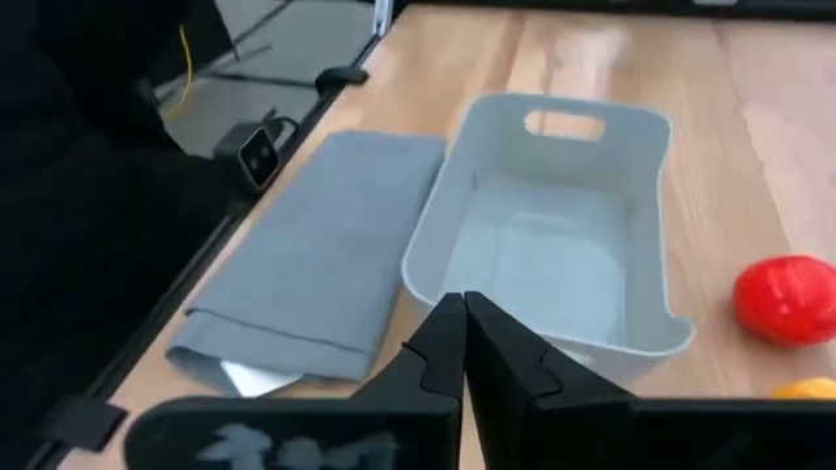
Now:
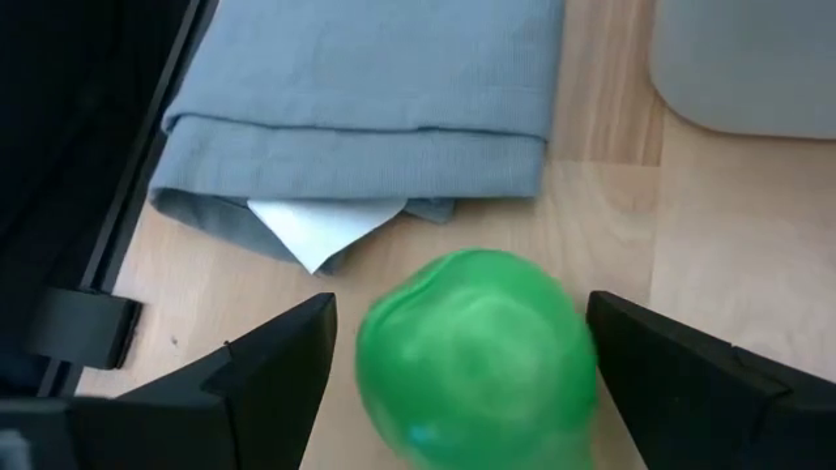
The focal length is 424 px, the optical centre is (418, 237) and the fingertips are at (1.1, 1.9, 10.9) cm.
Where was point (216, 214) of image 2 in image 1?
[197, 365]
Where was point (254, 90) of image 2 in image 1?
[243, 304]
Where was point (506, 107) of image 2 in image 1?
[358, 337]
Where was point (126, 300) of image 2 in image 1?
[118, 408]
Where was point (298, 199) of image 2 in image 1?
[250, 364]
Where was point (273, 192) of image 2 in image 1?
[238, 358]
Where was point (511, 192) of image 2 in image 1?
[351, 377]
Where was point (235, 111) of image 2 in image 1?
[231, 313]
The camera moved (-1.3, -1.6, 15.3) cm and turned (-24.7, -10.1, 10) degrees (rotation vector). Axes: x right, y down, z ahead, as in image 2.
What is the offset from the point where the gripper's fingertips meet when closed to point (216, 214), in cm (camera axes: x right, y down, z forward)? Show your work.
Match in image 1: (197, 365)
Lens distortion: small
Corrected for the turn = (197, 365) rotated by (24.7, 10.1, -10) degrees = (300, 203)
Shift in x = 300 - 216 = 84 px
Pixels from centre = 300 - 418 = -118 px
Depth = (focal length · move right - pixels from centre · move ahead) / shift = (424 · (-1.3) - (-118) · 15.3) / 84 = (-551.2 - (-1805.4)) / 84 = 1254.2 / 84 = 14.9 cm
Right of the camera = (x - centre x) · depth / focal length = (216 - 418) · 14.9 / 424 = -7.1 cm
Down from the camera = (y - centre y) · depth / focal length = (214 - 237) · 14.9 / 424 = -0.8 cm
Offset = (right, down, depth) - fingertips = (-7.1, -0.8, 14.9) - (1.1, 1.9, 10.9) = (-8.2, -2.7, 4.0) cm
If I closed now, would that point be between the fingertips? no
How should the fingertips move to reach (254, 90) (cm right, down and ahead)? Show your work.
Match in image 1: (243, 304)
Lens distortion: small
Corrected for the turn = (243, 304) rotated by (24.7, 10.1, -10) degrees = (322, 142)
Shift in x = 322 - 254 = 68 px
Pixels from centre = 322 - 418 = -96 px
Depth = (focal length · move right - pixels from centre · move ahead) / shift = (424 · (-1.3) - (-96) · 15.3) / 68 = (-551.2 - (-1468.8)) / 68 = 917.6 / 68 = 13.5 cm
Right of the camera = (x - centre x) · depth / focal length = (254 - 418) · 13.5 / 424 = -5.2 cm
Down from the camera = (y - centre y) · depth / focal length = (90 - 237) · 13.5 / 424 = -4.7 cm
Offset = (right, down, depth) - fingertips = (-5.2, -4.7, 13.5) - (1.1, 1.9, 10.9) = (-6.3, -6.6, 2.6) cm
If I closed now, would that point be between the fingertips? no
